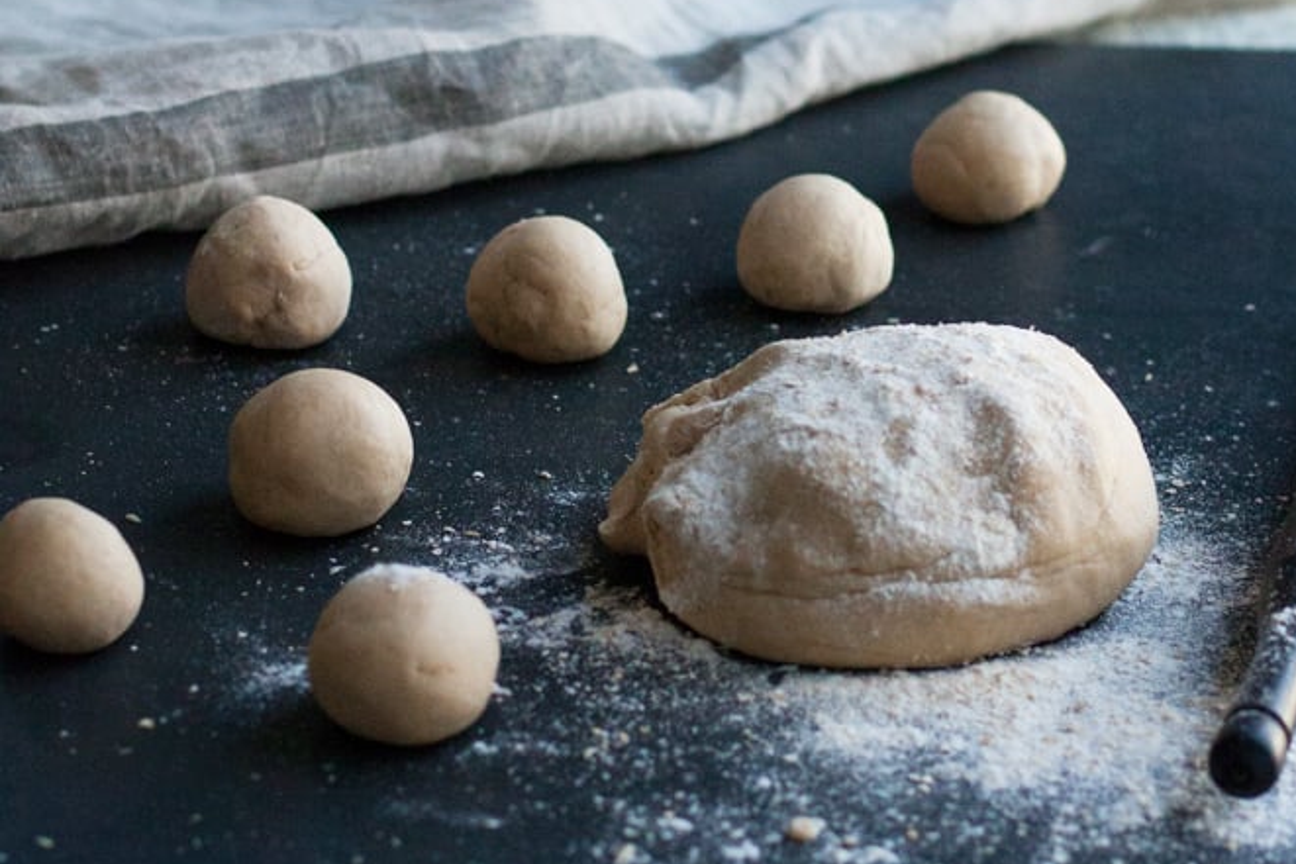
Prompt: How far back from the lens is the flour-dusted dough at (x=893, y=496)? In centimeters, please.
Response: around 78.3 cm

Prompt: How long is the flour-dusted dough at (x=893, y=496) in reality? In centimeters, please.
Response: around 11.6 cm

